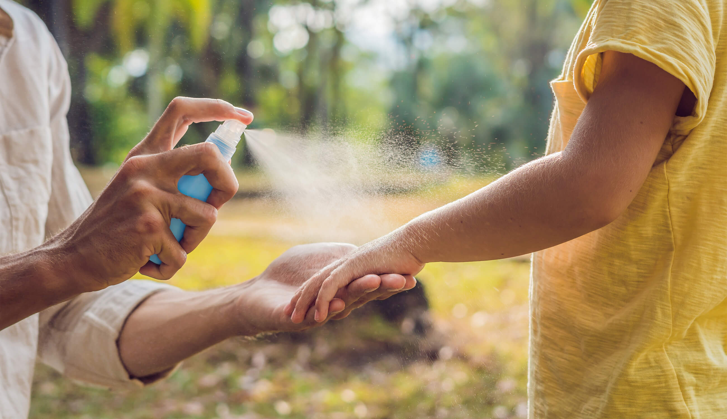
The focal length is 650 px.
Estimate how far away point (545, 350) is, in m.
0.53
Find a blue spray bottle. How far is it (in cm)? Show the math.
Pixel: (200, 181)
Edges: (153, 261), (236, 120)
Span in pixels = sqrt((236 - 153)^2 + (261 - 120)^2) = 164 px
Actual span ≈ 12.5 cm
Depth = focal length * actual span / span in pixels = 650 * 12.5 / 164 = 49.5 cm
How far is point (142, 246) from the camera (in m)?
0.47
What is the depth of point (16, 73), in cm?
61.7
